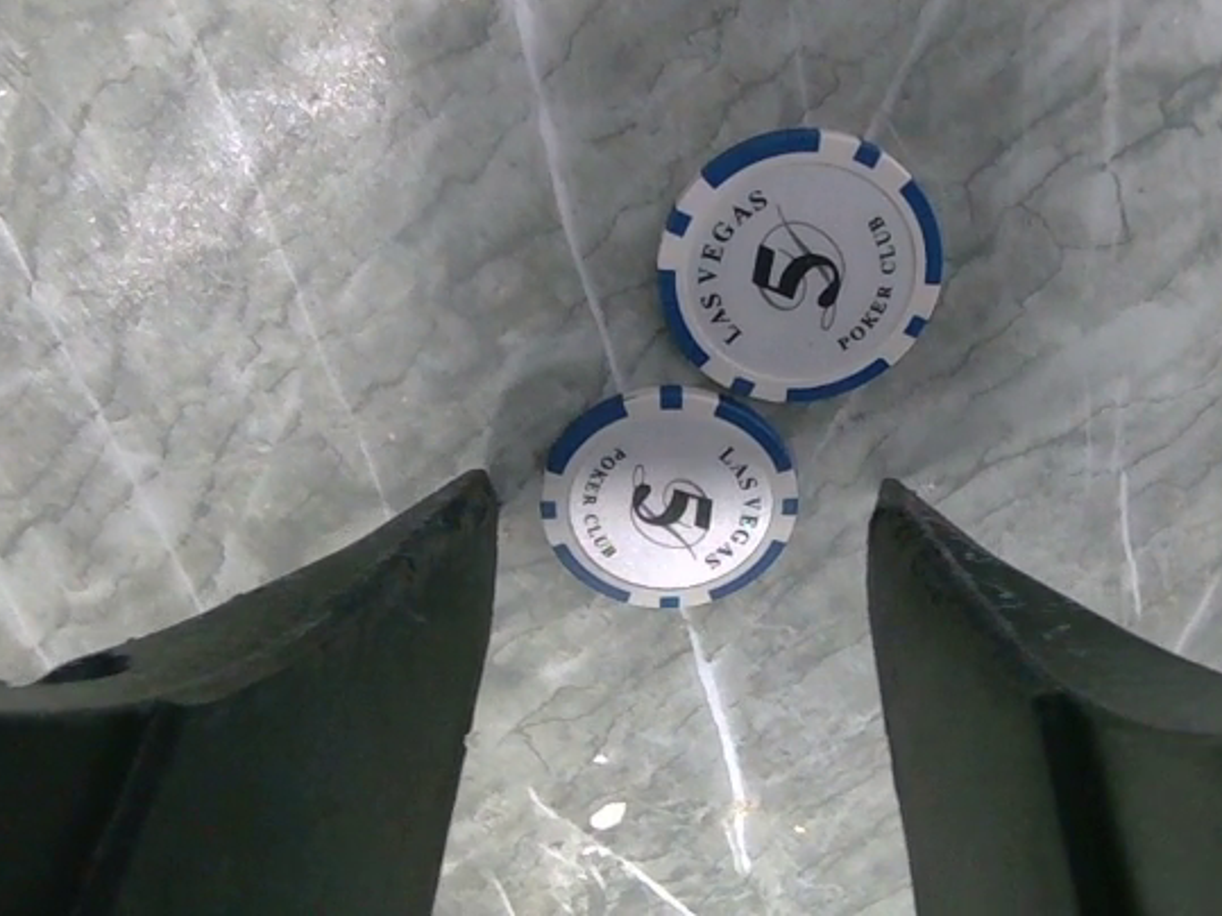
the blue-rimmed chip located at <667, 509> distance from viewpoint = 15.4 cm
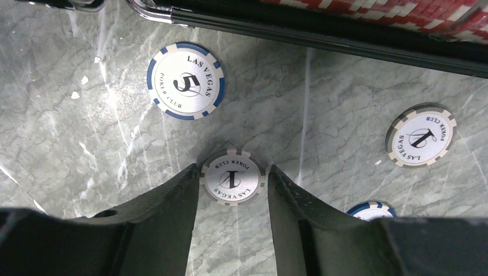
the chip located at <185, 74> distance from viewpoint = 12.7 cm
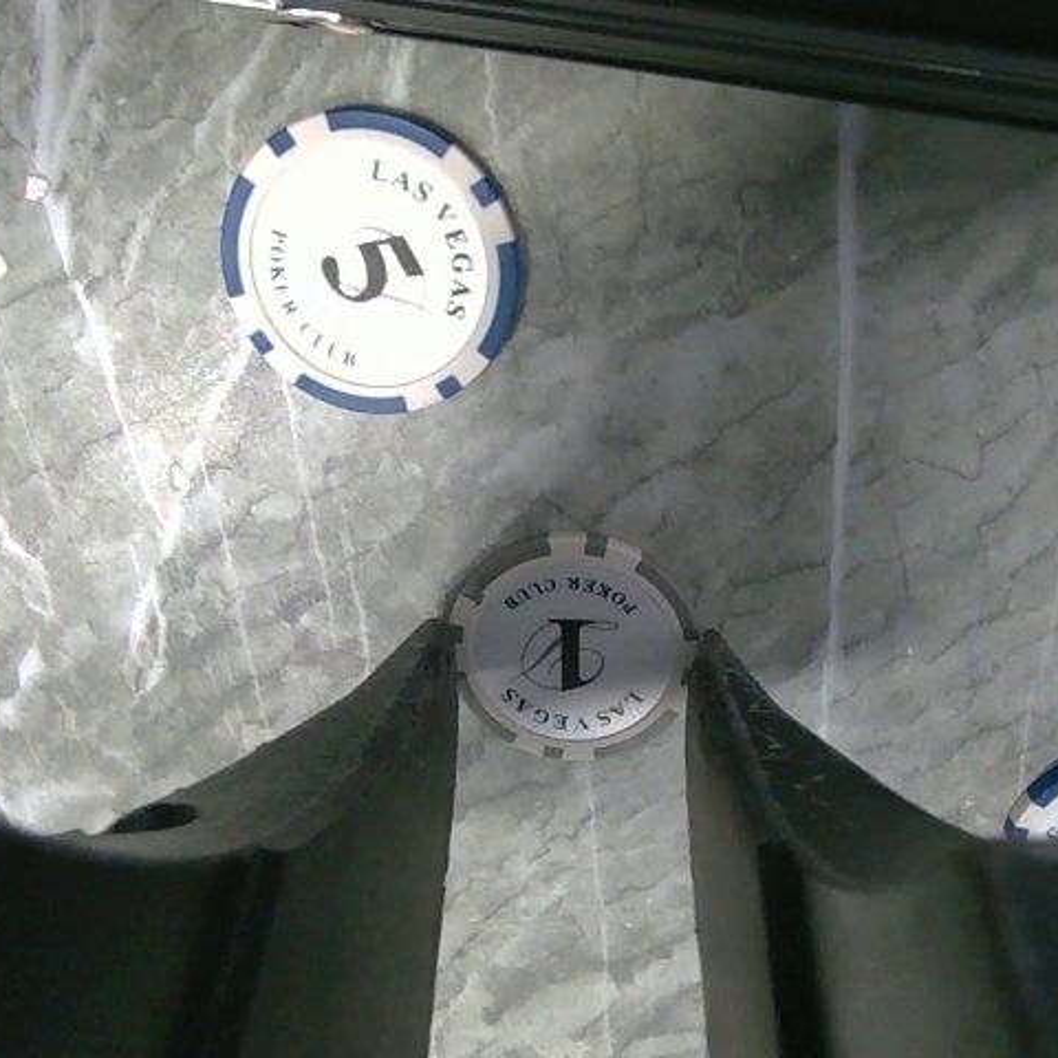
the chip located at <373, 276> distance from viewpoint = 12.7 cm
